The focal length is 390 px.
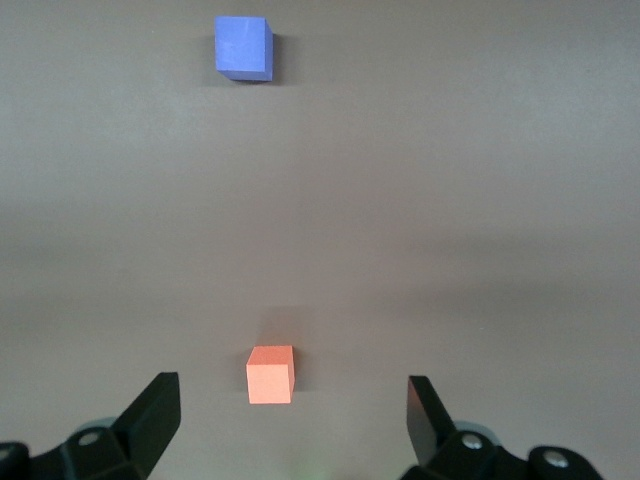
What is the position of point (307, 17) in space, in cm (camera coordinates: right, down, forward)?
(-2.0, -29.0, 49.8)

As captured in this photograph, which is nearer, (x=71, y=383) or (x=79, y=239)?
(x=79, y=239)

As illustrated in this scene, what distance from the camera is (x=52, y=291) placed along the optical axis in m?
0.585

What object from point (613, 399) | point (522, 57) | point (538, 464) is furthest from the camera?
point (613, 399)

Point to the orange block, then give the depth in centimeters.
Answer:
(269,374), 54.9 centimeters

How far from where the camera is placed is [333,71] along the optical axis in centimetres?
51.1

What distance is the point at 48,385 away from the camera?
2.032 ft

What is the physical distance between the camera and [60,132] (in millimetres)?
535

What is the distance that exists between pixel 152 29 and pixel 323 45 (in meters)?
0.226

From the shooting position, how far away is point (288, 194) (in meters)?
0.547

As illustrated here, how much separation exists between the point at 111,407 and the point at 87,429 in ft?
2.025

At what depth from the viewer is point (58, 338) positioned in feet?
1.973

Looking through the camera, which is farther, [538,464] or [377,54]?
[377,54]

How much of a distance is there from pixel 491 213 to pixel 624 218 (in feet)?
0.621

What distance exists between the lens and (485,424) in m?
0.619

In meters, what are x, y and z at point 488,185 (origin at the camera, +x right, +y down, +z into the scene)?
(0.232, -0.078, 0.538)

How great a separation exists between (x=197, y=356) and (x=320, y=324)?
20.1cm

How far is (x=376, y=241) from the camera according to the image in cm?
55.9
